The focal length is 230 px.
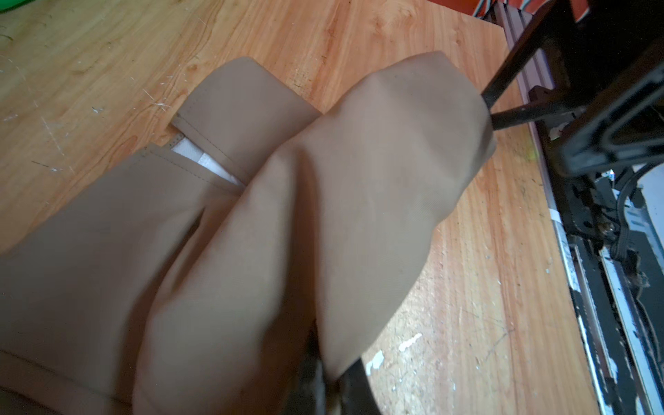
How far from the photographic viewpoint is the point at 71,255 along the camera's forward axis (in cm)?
13.6

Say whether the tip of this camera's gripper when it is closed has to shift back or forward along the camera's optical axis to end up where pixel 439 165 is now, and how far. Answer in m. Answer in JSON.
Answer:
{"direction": "forward", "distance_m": 0.045}

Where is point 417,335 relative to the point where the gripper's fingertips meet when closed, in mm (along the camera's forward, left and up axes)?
(67, -57, -38)

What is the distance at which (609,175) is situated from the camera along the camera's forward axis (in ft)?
0.84

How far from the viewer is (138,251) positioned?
14.4 centimetres

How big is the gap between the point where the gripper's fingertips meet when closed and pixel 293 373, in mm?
35

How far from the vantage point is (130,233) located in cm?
14.7

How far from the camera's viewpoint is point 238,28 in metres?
0.25

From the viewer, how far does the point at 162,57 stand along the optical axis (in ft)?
0.69

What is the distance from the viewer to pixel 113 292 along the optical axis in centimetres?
13.3

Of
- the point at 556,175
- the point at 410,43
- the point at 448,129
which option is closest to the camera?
the point at 448,129

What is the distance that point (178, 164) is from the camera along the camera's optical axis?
0.566ft

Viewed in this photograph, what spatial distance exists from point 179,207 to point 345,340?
0.14 m

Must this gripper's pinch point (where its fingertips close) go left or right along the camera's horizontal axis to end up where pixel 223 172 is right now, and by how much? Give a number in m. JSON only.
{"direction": "left", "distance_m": 0.088}

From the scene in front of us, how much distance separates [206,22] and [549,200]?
0.40 m

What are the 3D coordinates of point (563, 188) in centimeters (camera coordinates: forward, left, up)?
(24.7, -24.1, 1.2)

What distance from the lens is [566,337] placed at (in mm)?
185

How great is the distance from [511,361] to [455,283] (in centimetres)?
6.0

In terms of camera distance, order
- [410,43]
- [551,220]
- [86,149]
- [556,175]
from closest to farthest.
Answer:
[86,149] < [551,220] < [556,175] < [410,43]

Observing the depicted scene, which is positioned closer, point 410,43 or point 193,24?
point 193,24

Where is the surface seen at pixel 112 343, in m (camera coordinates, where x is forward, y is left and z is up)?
(0.125, 0.120, -0.072)

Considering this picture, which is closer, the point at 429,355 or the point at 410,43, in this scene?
the point at 429,355

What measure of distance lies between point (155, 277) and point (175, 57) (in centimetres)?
18.8

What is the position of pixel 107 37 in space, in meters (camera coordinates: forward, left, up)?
(0.208, 0.205, 0.136)

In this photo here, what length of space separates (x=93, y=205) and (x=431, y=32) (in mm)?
404

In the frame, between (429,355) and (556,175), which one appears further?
(556,175)

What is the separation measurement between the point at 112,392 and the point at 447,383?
19.3 cm
